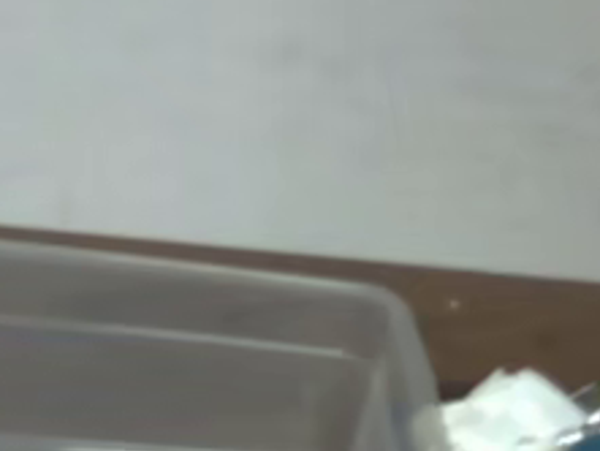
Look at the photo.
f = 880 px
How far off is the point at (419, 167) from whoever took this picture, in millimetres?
The camera is 628 millimetres from the point at (419, 167).

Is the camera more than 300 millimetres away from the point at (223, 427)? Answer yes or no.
Yes.

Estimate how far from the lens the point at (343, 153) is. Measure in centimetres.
Roughly 61.9 centimetres from the viewpoint.

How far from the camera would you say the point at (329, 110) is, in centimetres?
60.6 centimetres from the camera.

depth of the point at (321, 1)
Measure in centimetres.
Roughly 57.9 centimetres from the viewpoint.

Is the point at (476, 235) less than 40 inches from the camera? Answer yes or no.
Yes.

